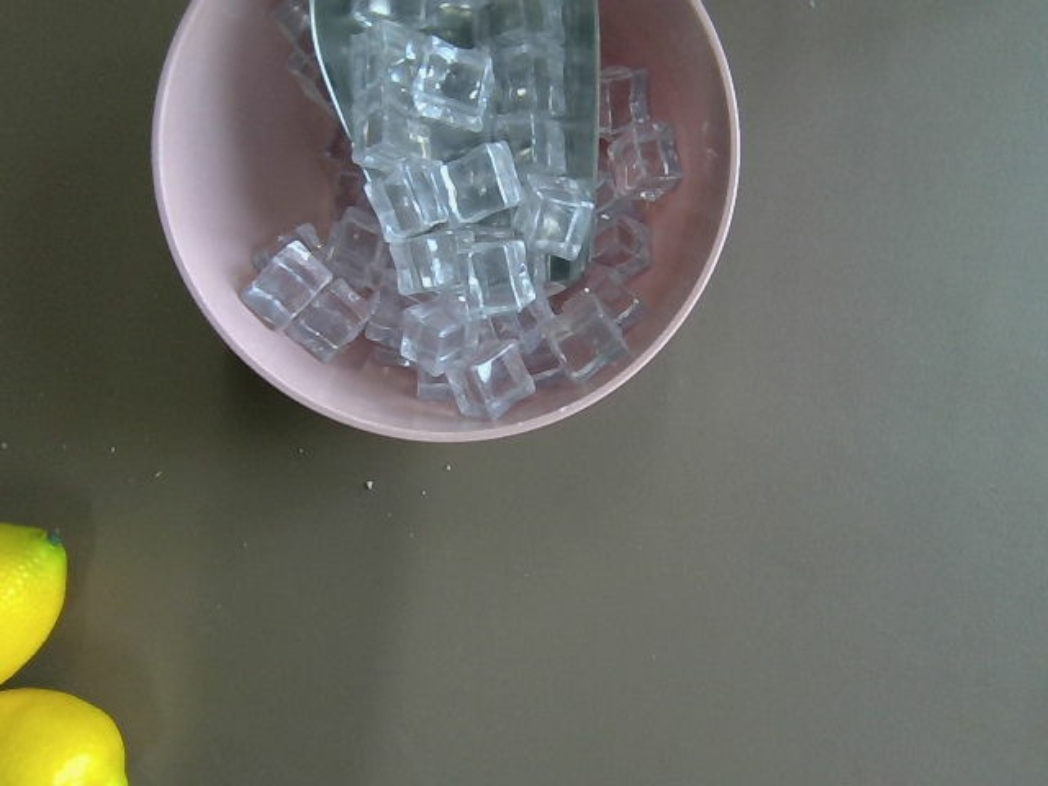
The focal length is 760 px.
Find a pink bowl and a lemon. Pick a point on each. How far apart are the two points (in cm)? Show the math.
Pink bowl: at (238, 138), depth ≈ 29.1 cm
Lemon: at (30, 552), depth ≈ 31.8 cm
Difference across the image ≈ 19.2 cm
Depth difference = 31.8 - 29.1 = 2.7 cm
Total distance = √(difference across the image² + depth difference²) = √(19.2² + 2.7²) = 19.4 cm
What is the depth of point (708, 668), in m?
0.353
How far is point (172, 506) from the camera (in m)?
0.353
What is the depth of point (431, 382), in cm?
29.7
